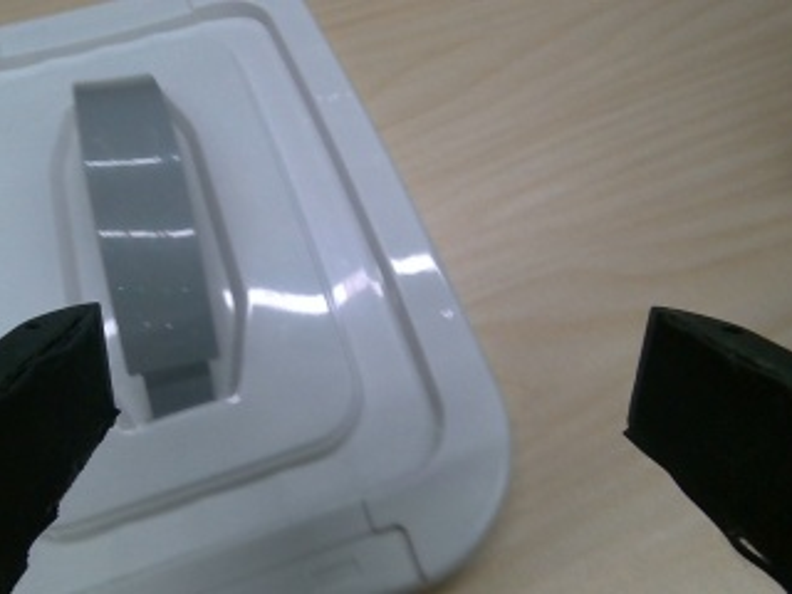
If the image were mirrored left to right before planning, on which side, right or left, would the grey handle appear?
Right.
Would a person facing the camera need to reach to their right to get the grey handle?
Yes.
